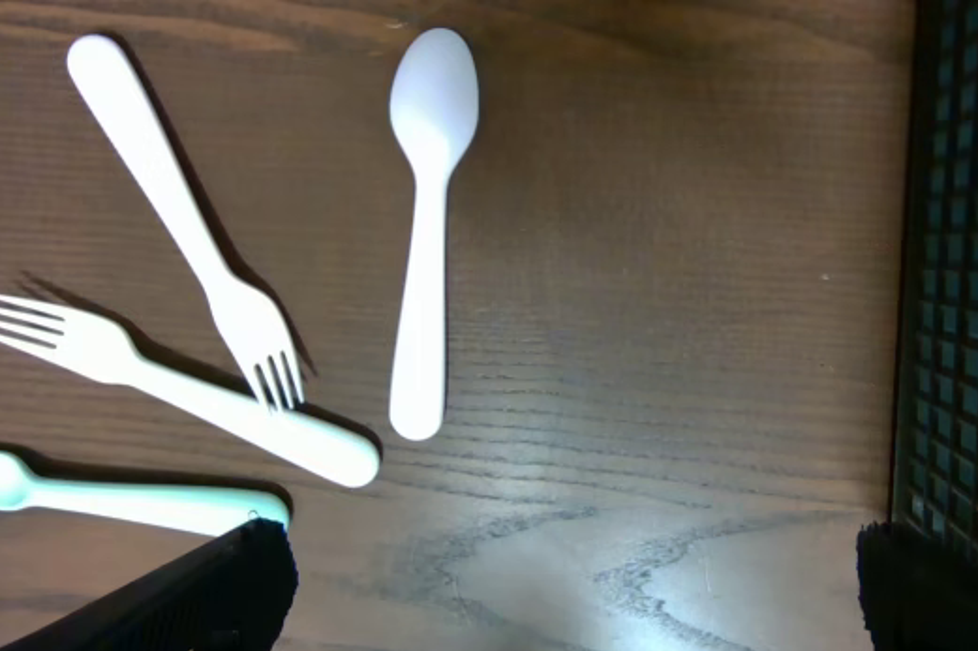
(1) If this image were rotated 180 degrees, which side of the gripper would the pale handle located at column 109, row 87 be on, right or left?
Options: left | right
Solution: right
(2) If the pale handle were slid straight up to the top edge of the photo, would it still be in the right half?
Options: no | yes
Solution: no
